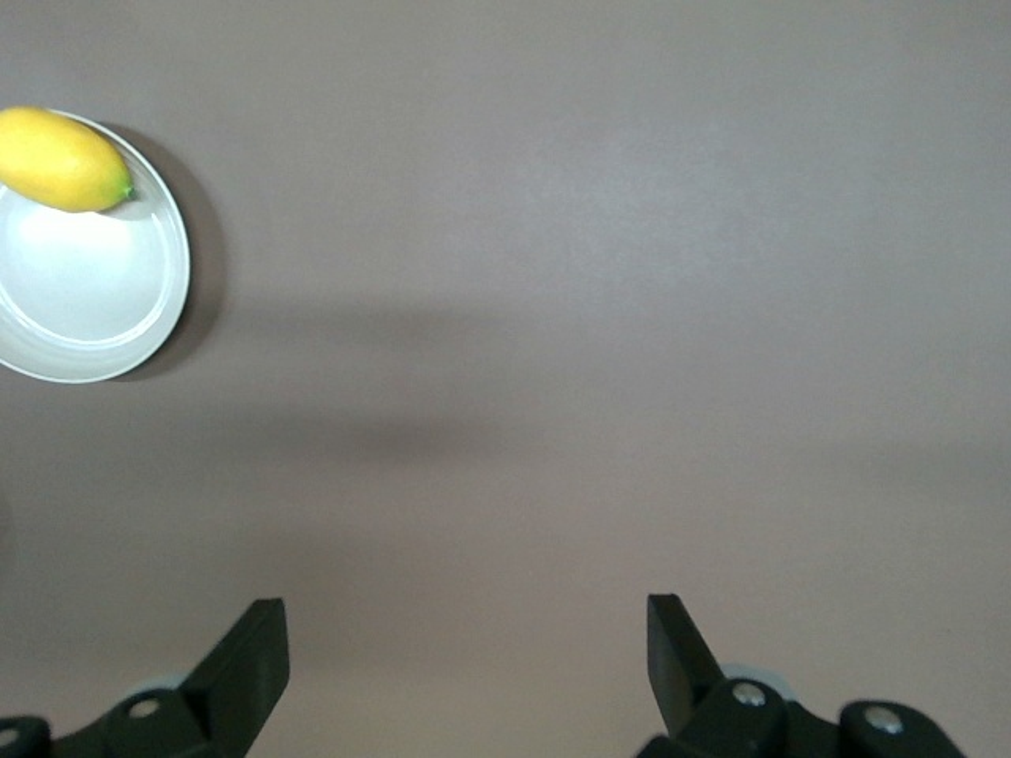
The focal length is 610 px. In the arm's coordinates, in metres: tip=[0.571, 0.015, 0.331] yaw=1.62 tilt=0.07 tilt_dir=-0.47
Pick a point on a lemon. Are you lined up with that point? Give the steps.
Lemon: at (57, 161)
Spot straight below the gripper: (505, 383)
Error right in the picture ≈ -0.293 m
Error up in the picture ≈ 0.165 m
Picture right, in the arm's axes = (cos(yaw), sin(yaw)) = (cos(1.62), sin(1.62)) = (-0.049, 0.999)
Picture up, in the arm's axes = (-sin(yaw), cos(yaw)) = (-0.999, -0.049)
Move = error right · picture right + error up · picture up = -0.293 · (-0.049, 0.999) + 0.165 · (-0.999, -0.049) = (-0.150, -0.301) m
Goal = tip + move = (0.571, 0.015) + (-0.150, -0.301) = (0.421, -0.286) m
Distance to move = √((-0.150)² + (-0.301)²) = 0.336 m
Lined up (within 0.02 m)? 0.336 ≥ 0.02, so no
